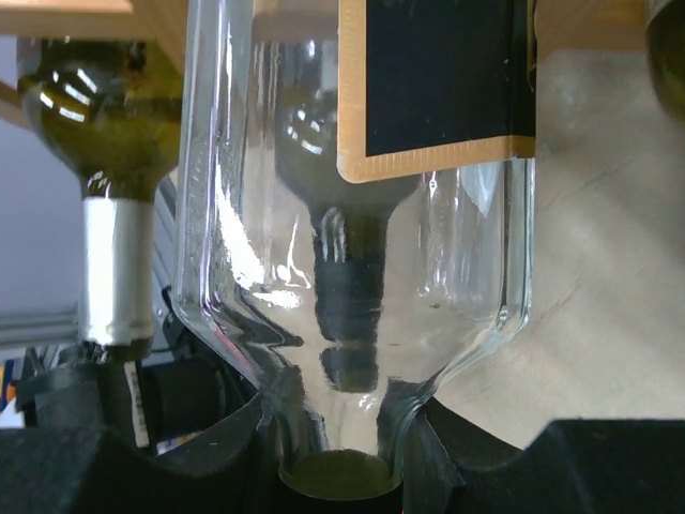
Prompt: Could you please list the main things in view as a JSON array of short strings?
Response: ["clear square-sided bottle", "green bottle with silver foil on its neck", "dark bottle seen through the clear one", "part of another bottle at the right edge", "wooden rack", "black gripper"]

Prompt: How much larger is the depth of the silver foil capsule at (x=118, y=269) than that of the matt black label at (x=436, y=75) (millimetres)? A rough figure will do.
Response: Approx. 120 millimetres

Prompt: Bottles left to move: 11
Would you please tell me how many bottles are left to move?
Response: There are 11 bottles left to move.

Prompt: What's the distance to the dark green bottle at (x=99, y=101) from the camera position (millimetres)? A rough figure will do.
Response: Approx. 182 millimetres

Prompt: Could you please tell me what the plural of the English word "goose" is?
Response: The plural of "goose" is "geese".

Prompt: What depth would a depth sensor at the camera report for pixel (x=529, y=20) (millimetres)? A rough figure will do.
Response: Approx. 78 millimetres

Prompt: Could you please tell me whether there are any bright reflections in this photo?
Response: Yes, there are bright white reflections on the bottles.

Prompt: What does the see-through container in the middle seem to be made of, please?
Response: It seems to be made of clear glass.

